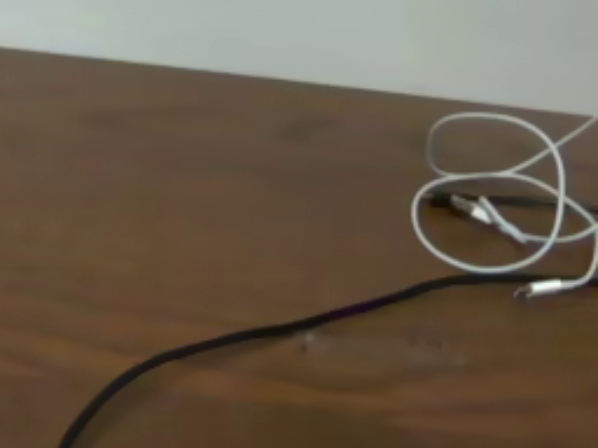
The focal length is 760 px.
From this vantage point, how far off is the spot at column 580, row 404? A rough figure will do. ~35 cm
whats closer to the camera the spot at column 342, row 166 or the spot at column 391, row 40 The spot at column 342, row 166
Looking at this photo, what's the depth of the spot at column 337, row 85? A rough figure will do. ~62 cm
Compute the norm of the vector from the spot at column 580, row 404 to the spot at column 337, row 85. A rough figure will do. ~34 cm
Would the spot at column 31, row 45 be more than 30 cm from the camera in this shot? Reply YES or NO. YES
Which is closer to where the photo was taken from, the spot at column 293, row 348 or the spot at column 526, row 5? The spot at column 293, row 348
